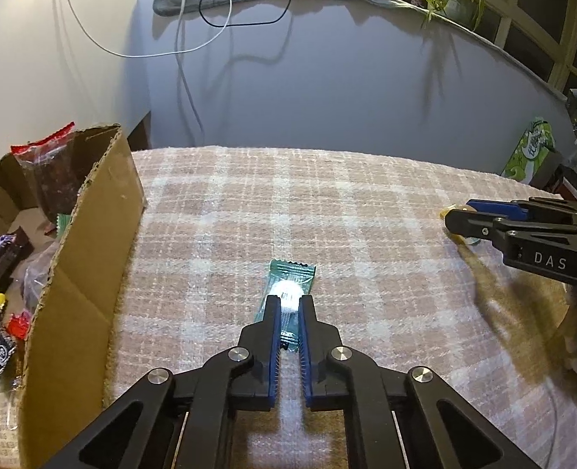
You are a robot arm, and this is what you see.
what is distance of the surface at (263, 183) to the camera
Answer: 192 mm
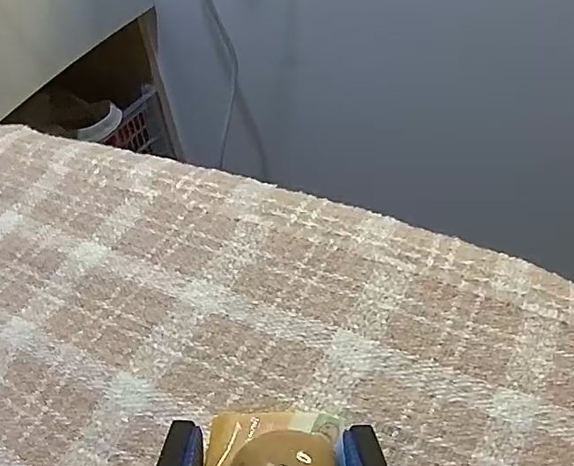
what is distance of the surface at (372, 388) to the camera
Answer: 138 mm
